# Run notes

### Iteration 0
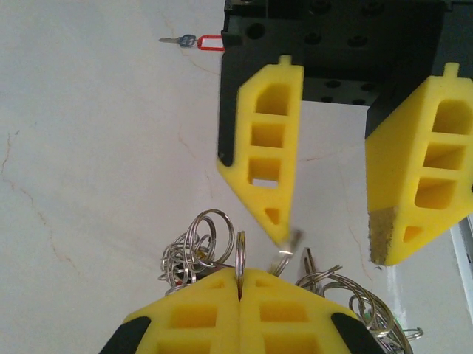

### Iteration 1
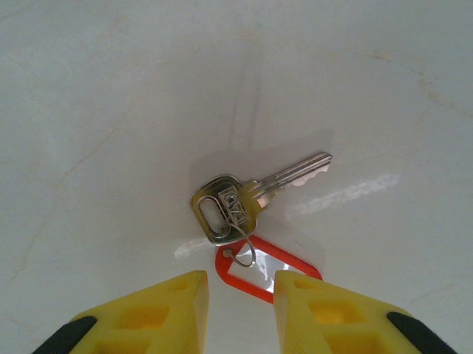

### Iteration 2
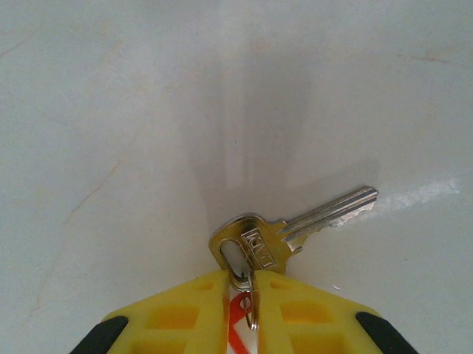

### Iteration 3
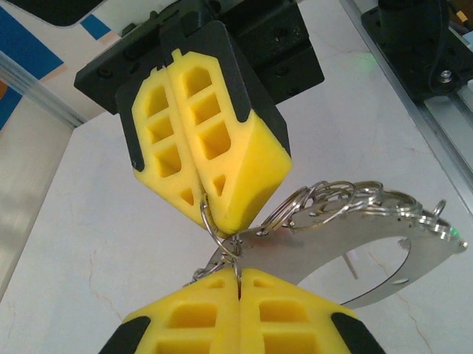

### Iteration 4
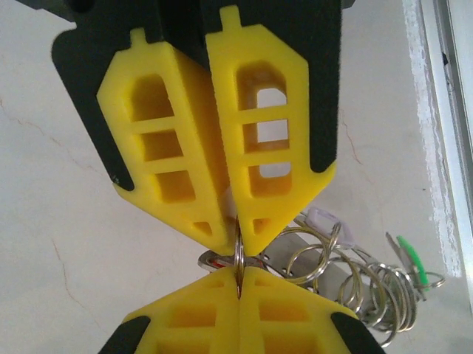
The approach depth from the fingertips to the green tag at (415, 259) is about 116 mm.
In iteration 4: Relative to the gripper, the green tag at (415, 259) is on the right.
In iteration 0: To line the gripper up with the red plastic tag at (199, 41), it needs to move 55 mm to the left.
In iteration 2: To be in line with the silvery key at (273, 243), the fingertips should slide 10 mm to the right.
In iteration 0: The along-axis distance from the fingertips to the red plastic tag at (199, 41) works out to 370 mm.
